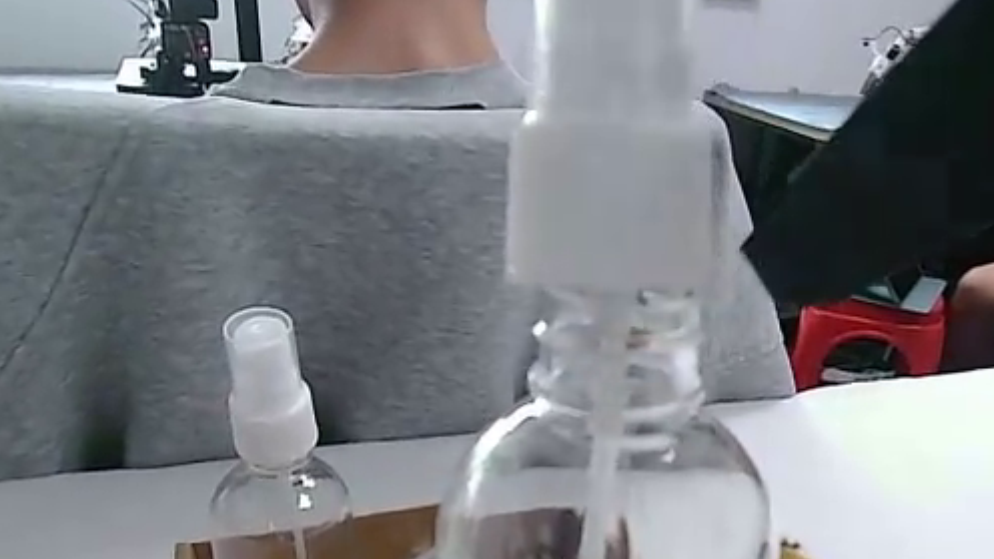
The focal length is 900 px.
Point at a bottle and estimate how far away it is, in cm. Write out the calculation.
Location: (279, 507)
Endpoints: (221, 481), (341, 481)
Size in the image = 341 − 221 = 120 px
Physical size ≈ 4.2 cm
Depth = focal length × physical size ÷ size in the image = 900 × 4.2 ÷ 120 = 31.5 cm
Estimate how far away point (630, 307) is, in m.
0.100
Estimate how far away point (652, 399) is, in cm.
10.6
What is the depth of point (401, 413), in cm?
54.2
